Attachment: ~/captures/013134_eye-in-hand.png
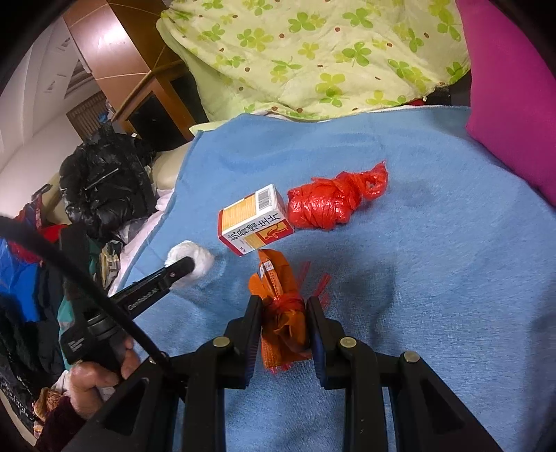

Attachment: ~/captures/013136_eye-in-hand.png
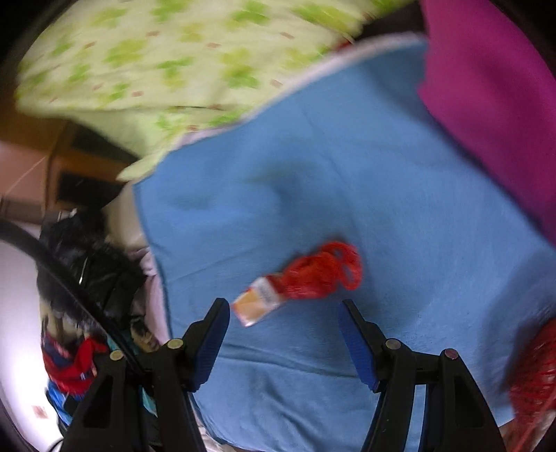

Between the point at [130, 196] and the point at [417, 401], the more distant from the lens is the point at [130, 196].
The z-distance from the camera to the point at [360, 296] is 270 mm.
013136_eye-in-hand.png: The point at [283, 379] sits 320 mm from the camera.
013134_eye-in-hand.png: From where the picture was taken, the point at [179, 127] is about 759 mm away.
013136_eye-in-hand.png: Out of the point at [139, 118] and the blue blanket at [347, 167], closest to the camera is the blue blanket at [347, 167].
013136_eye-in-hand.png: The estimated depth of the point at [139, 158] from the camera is 732 mm.
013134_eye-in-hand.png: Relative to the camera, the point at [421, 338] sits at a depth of 125 mm.
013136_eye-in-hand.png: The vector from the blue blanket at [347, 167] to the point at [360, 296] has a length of 188 mm.
